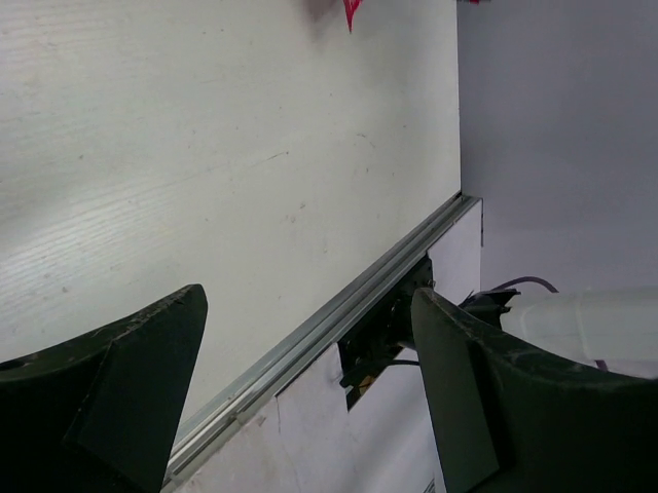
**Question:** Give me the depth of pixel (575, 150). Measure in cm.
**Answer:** It's 55.3 cm away.

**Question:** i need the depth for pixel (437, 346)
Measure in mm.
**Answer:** It's roughly 115 mm from the lens.

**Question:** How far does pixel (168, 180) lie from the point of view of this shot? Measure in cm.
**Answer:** About 25.2 cm from the camera.

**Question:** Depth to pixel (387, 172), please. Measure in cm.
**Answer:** The camera is 44.5 cm from pixel (387, 172).

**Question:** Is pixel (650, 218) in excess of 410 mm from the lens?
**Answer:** Yes.

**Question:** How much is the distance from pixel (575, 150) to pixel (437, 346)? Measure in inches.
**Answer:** It comes to 22.3 in.

